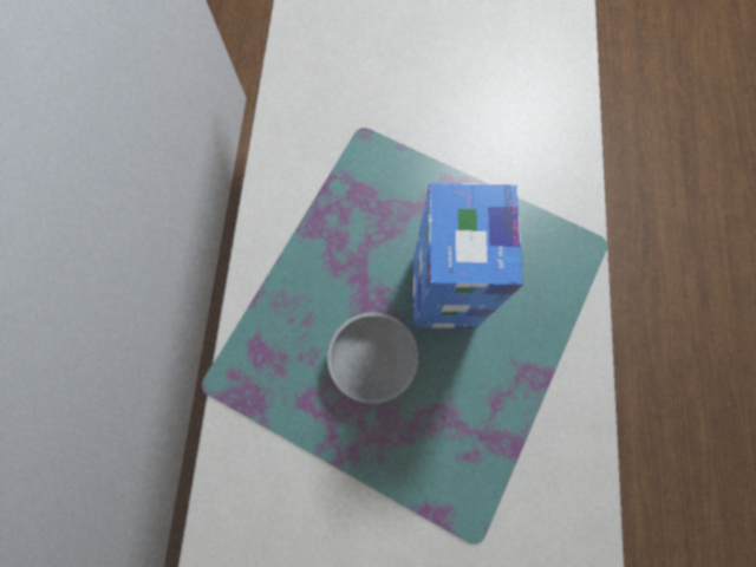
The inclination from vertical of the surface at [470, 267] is 90°.
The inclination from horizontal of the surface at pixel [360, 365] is 0°.
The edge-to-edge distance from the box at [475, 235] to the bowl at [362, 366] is 1.4 cm.
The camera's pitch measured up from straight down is 16°.
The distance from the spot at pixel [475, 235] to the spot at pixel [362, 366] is 29.4 cm.
